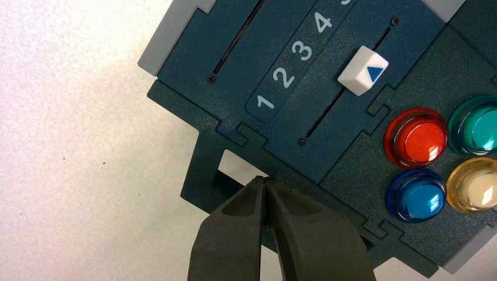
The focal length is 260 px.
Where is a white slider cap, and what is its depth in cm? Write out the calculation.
Position in the image: (363, 70)
Edge pixels: (349, 61), (375, 81)
Size in pixels = √((375 - 349)² + (81 - 61)²) = 33 px
Physical size ≈ 1.4 cm
Depth = focal length · physical size / size in pixels = 260 · 1.4 / 33 = 11.0 cm
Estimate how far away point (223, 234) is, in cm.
7.6
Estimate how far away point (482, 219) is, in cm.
14.5
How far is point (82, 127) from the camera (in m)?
0.148
